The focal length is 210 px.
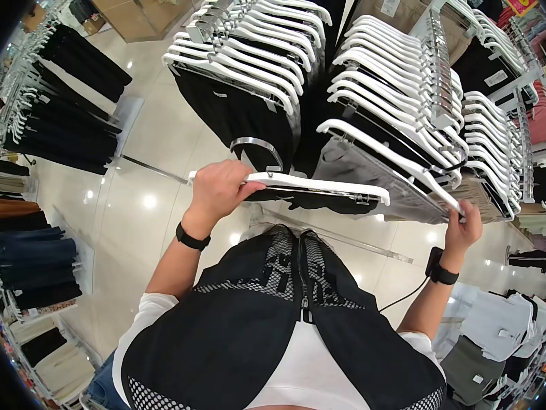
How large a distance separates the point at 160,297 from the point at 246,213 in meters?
1.116

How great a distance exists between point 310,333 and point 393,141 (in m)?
0.390

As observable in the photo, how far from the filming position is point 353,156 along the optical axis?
36.6 centimetres

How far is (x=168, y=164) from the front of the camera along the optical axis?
1509 mm

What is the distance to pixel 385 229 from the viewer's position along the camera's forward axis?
1.461m

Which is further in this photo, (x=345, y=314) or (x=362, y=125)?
(x=362, y=125)

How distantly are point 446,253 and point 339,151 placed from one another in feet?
1.003

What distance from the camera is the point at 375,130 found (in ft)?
1.278

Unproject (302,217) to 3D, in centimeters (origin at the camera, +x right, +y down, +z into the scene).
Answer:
(21.9, 9.0, 153.1)

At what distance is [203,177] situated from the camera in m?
0.316

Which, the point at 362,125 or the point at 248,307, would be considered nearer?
the point at 248,307

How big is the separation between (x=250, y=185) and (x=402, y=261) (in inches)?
66.77

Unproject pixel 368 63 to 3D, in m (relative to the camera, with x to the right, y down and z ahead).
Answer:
(0.183, -0.279, 0.311)

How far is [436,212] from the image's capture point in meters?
0.335

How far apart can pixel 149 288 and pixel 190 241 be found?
14.6 centimetres

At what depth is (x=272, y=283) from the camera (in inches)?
11.69

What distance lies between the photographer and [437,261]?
1.079ft

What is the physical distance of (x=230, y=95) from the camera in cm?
42.7

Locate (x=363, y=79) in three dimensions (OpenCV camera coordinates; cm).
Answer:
(17.9, -25.3, 33.7)

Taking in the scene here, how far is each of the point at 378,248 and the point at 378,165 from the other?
1.376 metres
